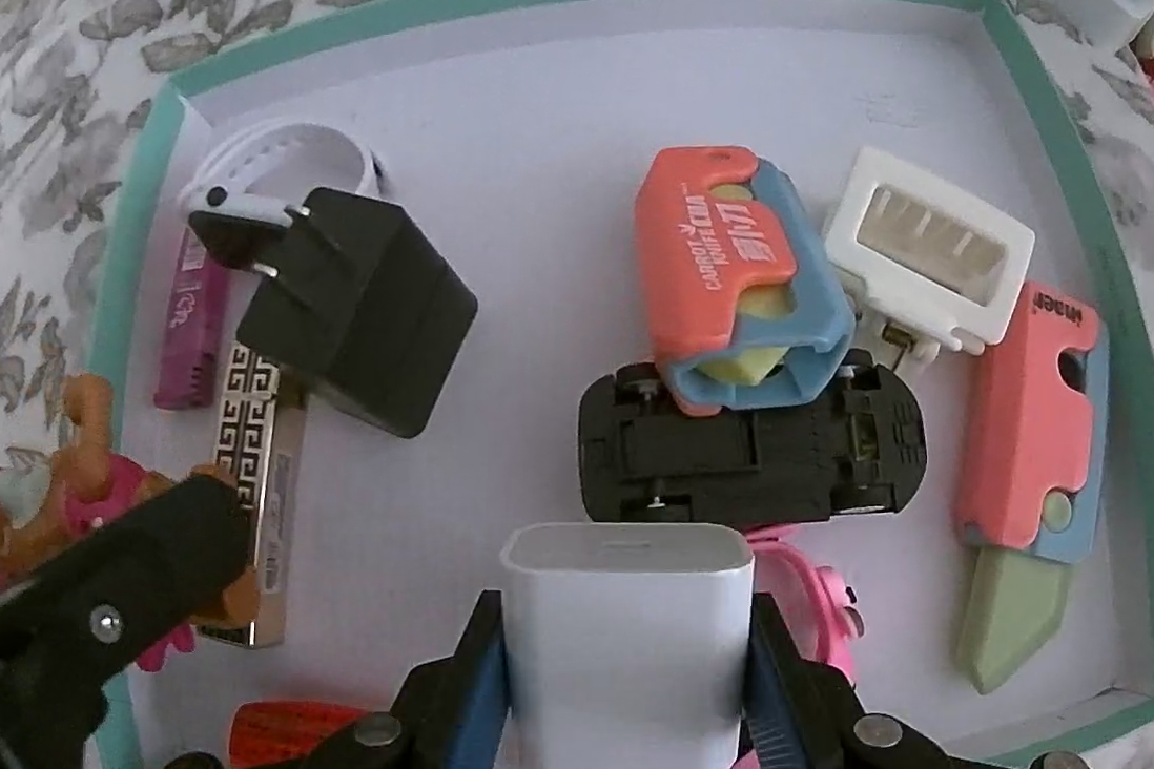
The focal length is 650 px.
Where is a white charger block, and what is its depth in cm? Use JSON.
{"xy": [621, 620], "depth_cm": 9.9}
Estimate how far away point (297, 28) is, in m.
0.162
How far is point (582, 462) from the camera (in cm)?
13.7
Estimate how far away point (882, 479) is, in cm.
13.2
